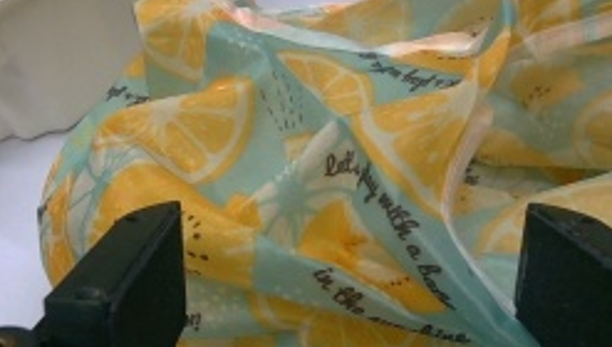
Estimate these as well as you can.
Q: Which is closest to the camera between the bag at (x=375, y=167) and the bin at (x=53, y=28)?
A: the bag
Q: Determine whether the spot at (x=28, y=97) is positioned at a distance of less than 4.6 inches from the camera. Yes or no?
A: no
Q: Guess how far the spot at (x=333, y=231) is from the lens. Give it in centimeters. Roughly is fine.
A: approx. 14 centimeters
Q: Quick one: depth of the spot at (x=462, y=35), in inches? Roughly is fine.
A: approx. 8 inches
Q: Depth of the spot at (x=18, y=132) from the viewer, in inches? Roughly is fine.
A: approx. 11 inches
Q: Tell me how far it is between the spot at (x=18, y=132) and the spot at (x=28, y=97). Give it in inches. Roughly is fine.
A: approx. 1 inch
